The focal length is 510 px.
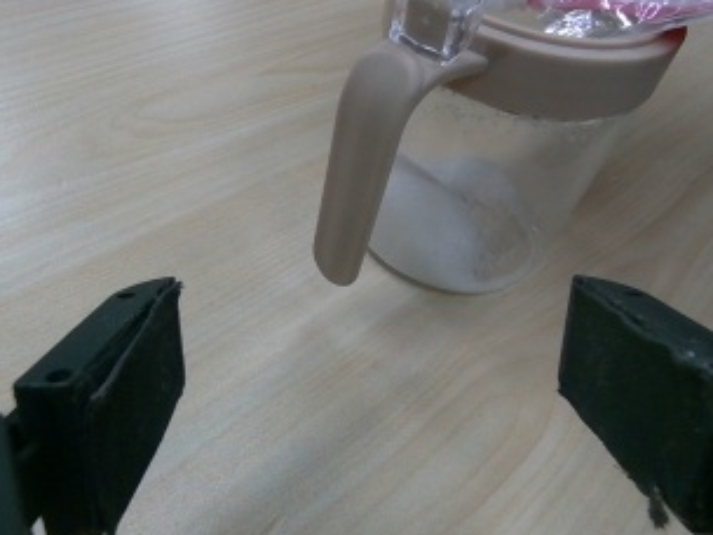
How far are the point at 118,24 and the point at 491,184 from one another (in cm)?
24.9

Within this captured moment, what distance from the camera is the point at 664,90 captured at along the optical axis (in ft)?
1.076

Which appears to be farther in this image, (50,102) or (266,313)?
(50,102)

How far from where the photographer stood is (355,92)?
0.383 feet

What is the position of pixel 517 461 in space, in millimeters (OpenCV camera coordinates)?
(47, 57, 152)

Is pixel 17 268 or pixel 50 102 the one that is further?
pixel 50 102

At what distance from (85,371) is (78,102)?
214 mm

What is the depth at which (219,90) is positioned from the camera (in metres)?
0.255

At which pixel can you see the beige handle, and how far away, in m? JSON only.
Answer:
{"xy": [357, 172], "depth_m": 0.126}

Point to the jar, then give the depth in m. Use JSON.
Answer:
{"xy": [477, 181], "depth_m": 0.152}

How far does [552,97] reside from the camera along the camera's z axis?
0.401 feet

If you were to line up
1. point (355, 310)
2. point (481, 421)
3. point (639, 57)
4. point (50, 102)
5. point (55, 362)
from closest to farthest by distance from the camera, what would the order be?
point (55, 362) < point (639, 57) < point (481, 421) < point (355, 310) < point (50, 102)

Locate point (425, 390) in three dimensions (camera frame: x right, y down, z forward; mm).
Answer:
(22, 39, 163)

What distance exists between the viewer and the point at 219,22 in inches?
11.96

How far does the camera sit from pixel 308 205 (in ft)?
0.691

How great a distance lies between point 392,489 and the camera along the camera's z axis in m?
0.141

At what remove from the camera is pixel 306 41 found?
0.996 feet

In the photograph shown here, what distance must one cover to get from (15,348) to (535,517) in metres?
0.160

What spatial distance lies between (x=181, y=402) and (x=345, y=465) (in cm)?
5.1
